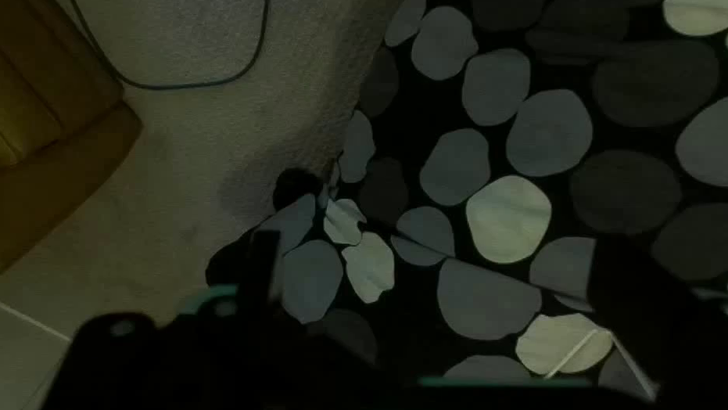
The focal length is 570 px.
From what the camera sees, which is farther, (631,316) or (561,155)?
(561,155)

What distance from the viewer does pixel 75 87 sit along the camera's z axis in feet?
3.397

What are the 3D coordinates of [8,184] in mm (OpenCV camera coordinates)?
(-560, -33, 871)

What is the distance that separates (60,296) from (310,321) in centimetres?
106.1

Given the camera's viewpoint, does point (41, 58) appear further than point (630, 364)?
Yes

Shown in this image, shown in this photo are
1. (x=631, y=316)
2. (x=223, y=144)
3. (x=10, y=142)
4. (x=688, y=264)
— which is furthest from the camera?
(x=223, y=144)

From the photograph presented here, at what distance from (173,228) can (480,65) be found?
97.1 cm

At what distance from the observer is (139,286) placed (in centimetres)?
144.3

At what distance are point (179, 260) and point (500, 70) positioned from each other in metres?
1.051

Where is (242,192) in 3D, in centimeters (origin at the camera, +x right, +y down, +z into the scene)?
(-27.2, -2.7, 125.9)

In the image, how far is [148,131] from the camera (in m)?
1.205

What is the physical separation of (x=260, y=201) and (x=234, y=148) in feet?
0.451

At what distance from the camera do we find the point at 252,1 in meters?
1.039

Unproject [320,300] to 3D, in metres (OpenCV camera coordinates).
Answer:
(-0.055, 0.120, 0.727)

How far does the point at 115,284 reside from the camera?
144.7 cm

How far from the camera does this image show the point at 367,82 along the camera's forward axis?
68.2cm

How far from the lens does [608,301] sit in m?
0.157

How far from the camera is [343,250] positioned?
0.722 m

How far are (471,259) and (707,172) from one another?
0.209 meters

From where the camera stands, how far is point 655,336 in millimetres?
136

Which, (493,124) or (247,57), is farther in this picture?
(247,57)

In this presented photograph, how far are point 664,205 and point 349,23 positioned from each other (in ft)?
2.306

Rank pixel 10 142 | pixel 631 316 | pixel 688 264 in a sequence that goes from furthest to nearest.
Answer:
pixel 10 142 > pixel 688 264 > pixel 631 316
